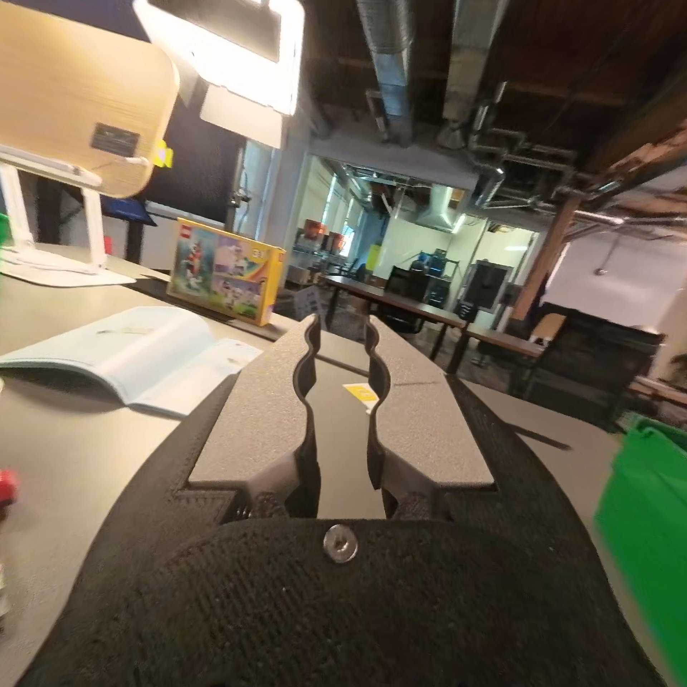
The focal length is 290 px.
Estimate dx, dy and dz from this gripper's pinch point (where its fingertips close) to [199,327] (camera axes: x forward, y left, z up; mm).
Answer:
(217, 185, 7)

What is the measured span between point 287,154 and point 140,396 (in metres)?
5.782

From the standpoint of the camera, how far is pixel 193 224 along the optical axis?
506 mm

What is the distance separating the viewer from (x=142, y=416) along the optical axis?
224mm

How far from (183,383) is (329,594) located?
275 mm

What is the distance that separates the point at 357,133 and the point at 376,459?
5.739m

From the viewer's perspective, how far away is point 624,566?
211mm

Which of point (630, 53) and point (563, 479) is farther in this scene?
point (630, 53)

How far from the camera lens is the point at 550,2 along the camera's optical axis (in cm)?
236.7

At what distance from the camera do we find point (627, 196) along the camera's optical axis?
3.616 meters

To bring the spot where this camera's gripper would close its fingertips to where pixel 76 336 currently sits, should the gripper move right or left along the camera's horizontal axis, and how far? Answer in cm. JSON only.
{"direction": "left", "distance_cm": 25.4}

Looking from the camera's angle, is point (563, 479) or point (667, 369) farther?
point (667, 369)

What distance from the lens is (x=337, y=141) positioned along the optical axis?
4777 mm

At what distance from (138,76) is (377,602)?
0.672 metres

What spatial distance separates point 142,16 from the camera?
0.406 m

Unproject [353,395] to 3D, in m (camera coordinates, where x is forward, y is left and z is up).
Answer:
(0.366, -0.013, -0.066)

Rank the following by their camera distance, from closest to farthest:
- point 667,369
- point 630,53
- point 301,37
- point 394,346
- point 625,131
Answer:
1. point 394,346
2. point 301,37
3. point 630,53
4. point 625,131
5. point 667,369

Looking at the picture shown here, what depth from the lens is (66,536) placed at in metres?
0.136

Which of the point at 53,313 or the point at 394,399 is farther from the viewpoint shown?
the point at 53,313

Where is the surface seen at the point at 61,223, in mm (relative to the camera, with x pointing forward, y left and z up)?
(1347, 1321, 561)

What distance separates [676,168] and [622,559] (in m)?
4.412

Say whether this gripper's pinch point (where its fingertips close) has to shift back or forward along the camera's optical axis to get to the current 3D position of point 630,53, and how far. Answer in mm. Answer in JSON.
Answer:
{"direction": "forward", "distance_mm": 2446}

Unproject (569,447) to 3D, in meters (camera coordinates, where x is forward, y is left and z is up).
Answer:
(0.407, -0.319, -0.146)

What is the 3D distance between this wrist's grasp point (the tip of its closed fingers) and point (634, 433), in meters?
0.268

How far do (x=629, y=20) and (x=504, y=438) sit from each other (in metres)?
4.158

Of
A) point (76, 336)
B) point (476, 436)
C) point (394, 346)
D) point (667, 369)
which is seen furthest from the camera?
point (667, 369)

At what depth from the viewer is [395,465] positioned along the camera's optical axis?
0.069 meters
